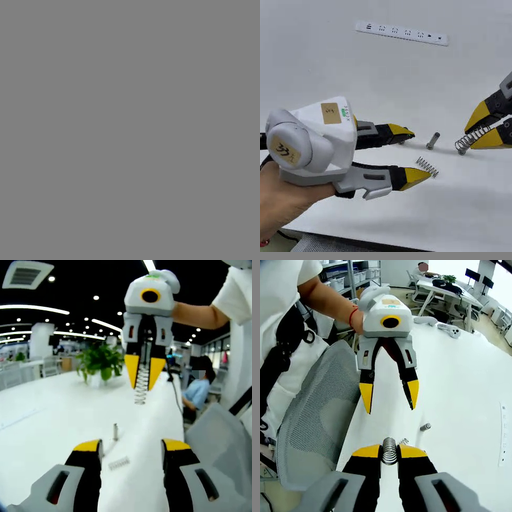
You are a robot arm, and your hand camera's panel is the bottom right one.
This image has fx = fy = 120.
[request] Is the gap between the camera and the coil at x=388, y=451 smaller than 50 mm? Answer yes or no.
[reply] No
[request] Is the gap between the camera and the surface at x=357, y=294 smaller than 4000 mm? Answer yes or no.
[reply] Yes
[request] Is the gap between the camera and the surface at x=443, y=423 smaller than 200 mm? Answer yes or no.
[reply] No
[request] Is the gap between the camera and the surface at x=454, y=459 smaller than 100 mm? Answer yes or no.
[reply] No
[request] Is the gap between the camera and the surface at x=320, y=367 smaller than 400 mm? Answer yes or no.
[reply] Yes
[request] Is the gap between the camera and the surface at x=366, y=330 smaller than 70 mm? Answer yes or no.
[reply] No
